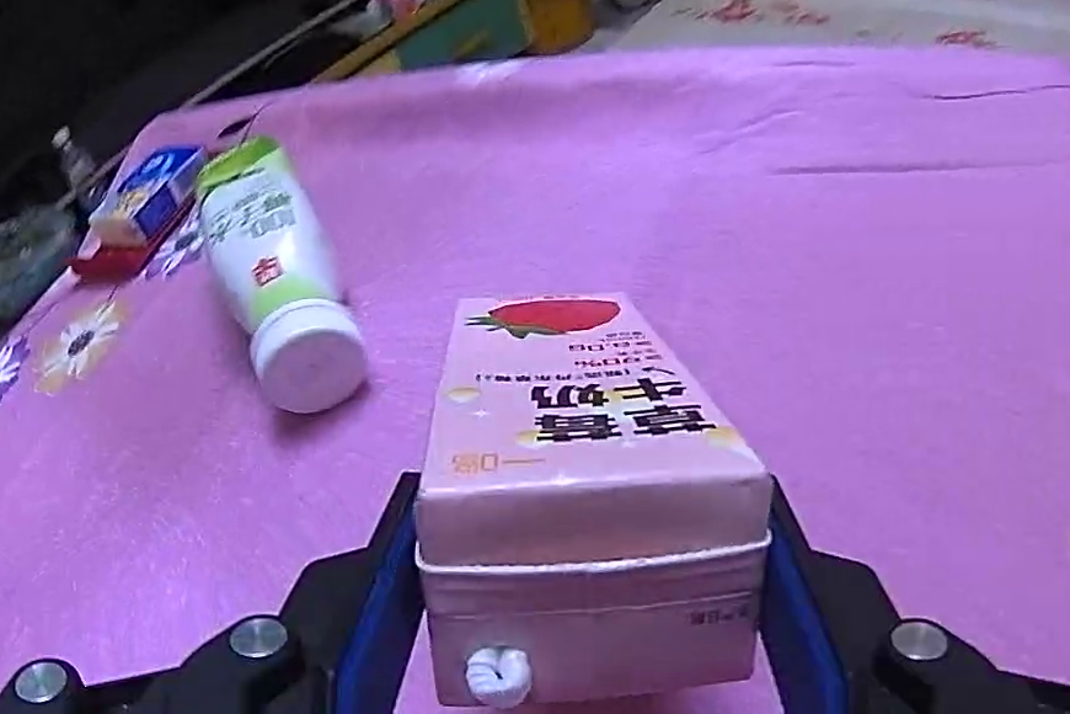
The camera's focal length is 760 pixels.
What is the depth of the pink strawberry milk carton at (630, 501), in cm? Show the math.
Actual span: about 4.6 cm
Edge pixels: (417, 504), (772, 500)
Span in pixels = sqrt((772 - 417)^2 + (504 - 500)^2) = 355 px
Distance from the camera = focal length * actual span / span in pixels = 760 * 4.6 / 355 = 9.8 cm
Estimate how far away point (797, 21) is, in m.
1.716
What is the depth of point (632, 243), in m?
0.291
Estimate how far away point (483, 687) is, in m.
0.093
